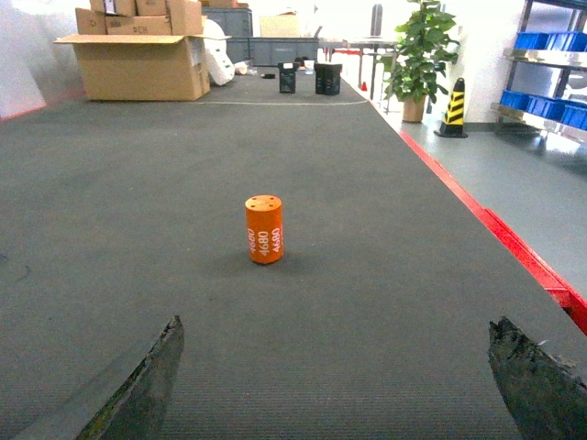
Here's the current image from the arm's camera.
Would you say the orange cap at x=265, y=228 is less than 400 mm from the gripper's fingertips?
yes

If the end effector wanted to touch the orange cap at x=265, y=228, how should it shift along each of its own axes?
left 53 mm, then down 151 mm, then forward 304 mm

